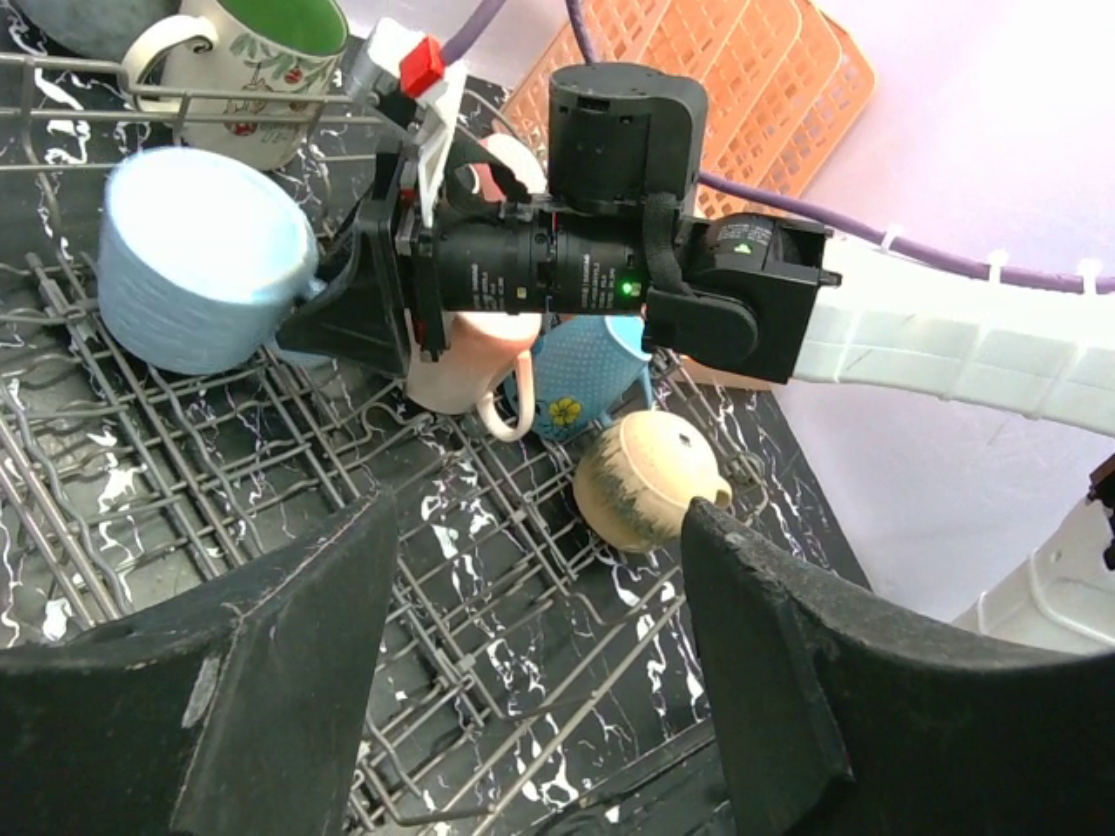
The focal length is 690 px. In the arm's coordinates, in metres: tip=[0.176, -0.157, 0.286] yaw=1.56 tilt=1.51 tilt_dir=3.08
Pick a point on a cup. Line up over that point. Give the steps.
Cup: pixel (253, 47)
Where the gripper would land: (202, 722)
Error right in the image: about -0.101 m (measured parallel to the ground, though from here the point appears right of the landing spot)
Error up in the image: about 0.368 m
Image right, in the arm's axes = (cos(yaw), sin(yaw)) = (cos(1.56), sin(1.56)) = (0.011, 1.000)
Image up, in the arm's axes = (-sin(yaw), cos(yaw)) = (-1.000, 0.011)
Move = error right * image right + error up * image up = -0.101 * (0.011, 1.000) + 0.368 * (-1.000, 0.011) = (-0.369, -0.097) m
Goal = tip + move = (0.176, -0.157) + (-0.369, -0.097) = (-0.193, -0.254) m
Distance to move = sqrt((-0.369)^2 + (-0.097)^2) = 0.382 m
Already lined up (within 0.02 m)? 0.382 >= 0.02, so no
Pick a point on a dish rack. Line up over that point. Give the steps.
Dish rack: pixel (148, 479)
Where the gripper would land: (202, 722)
Error right in the image: about -0.060 m
Error up in the image: about 0.114 m
Image right, in the arm's axes = (cos(yaw), sin(yaw)) = (cos(1.56), sin(1.56)) = (0.011, 1.000)
Image up, in the arm's axes = (-sin(yaw), cos(yaw)) = (-1.000, 0.011)
Move = error right * image right + error up * image up = -0.060 * (0.011, 1.000) + 0.114 * (-1.000, 0.011) = (-0.115, -0.059) m
Goal = tip + move = (0.176, -0.157) + (-0.115, -0.059) = (0.061, -0.216) m
Distance to move = sqrt((-0.115)^2 + (-0.059)^2) = 0.129 m
Already lined up (within 0.02 m)? 0.129 >= 0.02, so no
